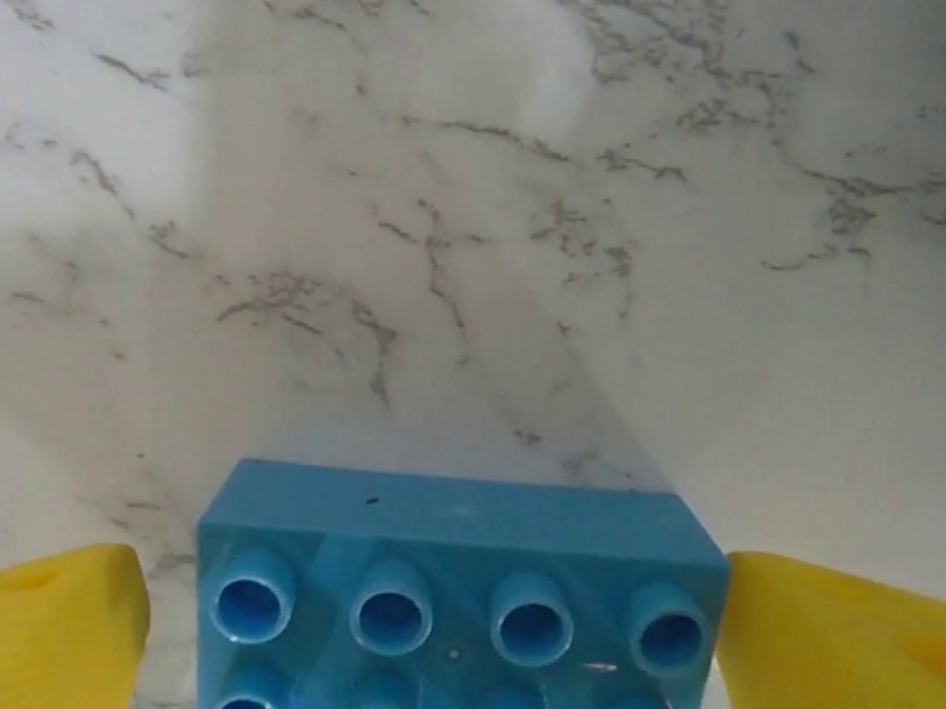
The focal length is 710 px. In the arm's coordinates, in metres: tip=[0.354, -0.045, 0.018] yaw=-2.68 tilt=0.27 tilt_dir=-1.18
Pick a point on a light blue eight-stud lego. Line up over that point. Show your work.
Light blue eight-stud lego: at (461, 641)
Going straight down, the gripper lands at: (429, 586)
Offset right in the image ≈ 0.004 m
Offset up in the image ≈ 0.000 m
Image right, in the arm's axes = (cos(yaw), sin(yaw)) = (cos(-2.68), sin(-2.68)) = (-0.895, -0.445)
Image up, in the arm's axes = (-sin(yaw), cos(yaw)) = (0.445, -0.895)
Move = offset right × image right + offset up × image up = 0.004 × (-0.895, -0.445) + 0.000 × (0.445, -0.895) = (-0.004, -0.002) m
Goal = tip + move = (0.354, -0.045) + (-0.004, -0.002) = (0.350, -0.047) m
Distance to move = √((-0.004)² + (-0.002)²) = 0.004 m
Lined up to begin with (within 0.02 m)? 0.004 < 0.02, so yes
